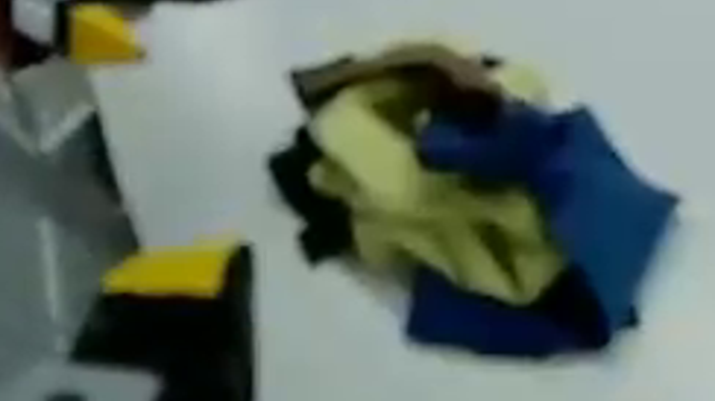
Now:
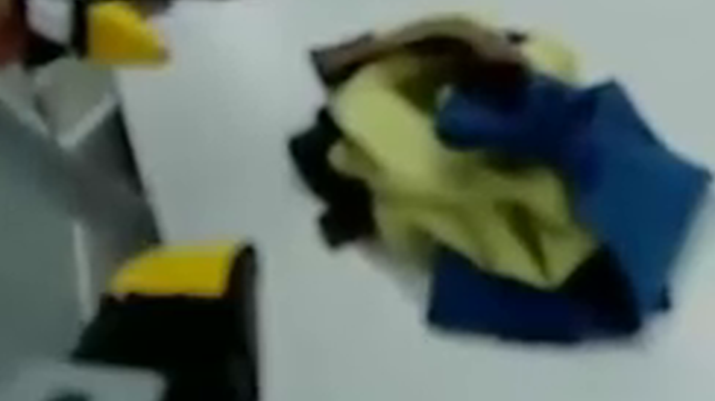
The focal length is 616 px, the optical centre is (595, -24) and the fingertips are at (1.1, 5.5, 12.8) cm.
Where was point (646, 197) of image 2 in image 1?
[614, 219]
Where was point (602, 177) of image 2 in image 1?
[572, 199]
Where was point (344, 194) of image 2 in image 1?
[323, 212]
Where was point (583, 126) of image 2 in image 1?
[554, 151]
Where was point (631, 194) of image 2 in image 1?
[600, 216]
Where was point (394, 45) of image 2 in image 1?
[373, 69]
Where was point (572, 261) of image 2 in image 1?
[545, 280]
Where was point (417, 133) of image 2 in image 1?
[395, 154]
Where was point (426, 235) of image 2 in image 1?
[404, 253]
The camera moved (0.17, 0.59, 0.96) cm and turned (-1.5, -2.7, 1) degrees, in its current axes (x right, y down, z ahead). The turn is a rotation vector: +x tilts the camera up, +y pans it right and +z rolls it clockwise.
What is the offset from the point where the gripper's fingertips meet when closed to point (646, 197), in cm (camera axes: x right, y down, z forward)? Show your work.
Match in image 1: (614, 219)
Lens distortion: small
Without the rotation = (614, 219) rotated by (1.5, 2.7, -1) degrees = (647, 201)
Disparity in y = 201 − 197 = 4 px, too small to triangulate
Depth by eye ≈ 21.9 cm
Right of the camera ≈ 1.9 cm
Down from the camera ≈ 8.3 cm
Offset = (right, down, depth) − fingertips = (1.9, 8.3, 21.9) − (1.1, 5.5, 12.8) = (0.8, 2.8, 9.1) cm
Between the fingers? no
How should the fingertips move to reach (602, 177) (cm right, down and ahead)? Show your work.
Match in image 1: (572, 199)
Lens distortion: small
Without the rotation = (572, 199) rotated by (1.5, 2.7, -1) degrees = (605, 181)
Disparity in y = 181 − 177 = 4 px, too small to triangulate
Depth by eye ≈ 21.5 cm
Right of the camera ≈ 0.2 cm
Down from the camera ≈ 7.3 cm
Offset = (right, down, depth) − fingertips = (0.2, 7.3, 21.5) − (1.1, 5.5, 12.8) = (-0.9, 1.8, 8.7) cm
Between the fingers? no
